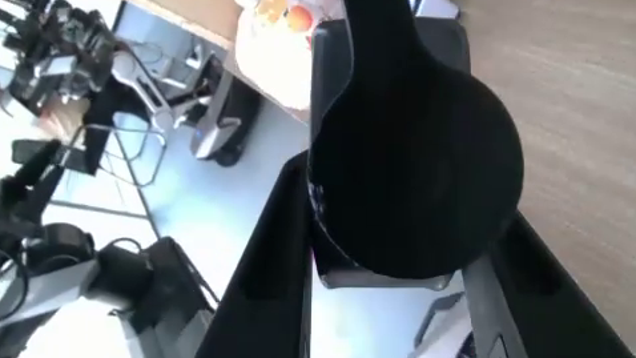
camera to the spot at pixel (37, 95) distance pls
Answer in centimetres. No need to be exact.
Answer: That's 181 centimetres.
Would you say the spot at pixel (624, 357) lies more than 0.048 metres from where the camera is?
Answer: yes
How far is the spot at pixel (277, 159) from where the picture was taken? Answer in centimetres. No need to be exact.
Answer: The camera is 206 centimetres from the spot at pixel (277, 159).
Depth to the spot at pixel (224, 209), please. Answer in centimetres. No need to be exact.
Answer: Approximately 231 centimetres.
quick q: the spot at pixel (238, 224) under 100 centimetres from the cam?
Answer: no
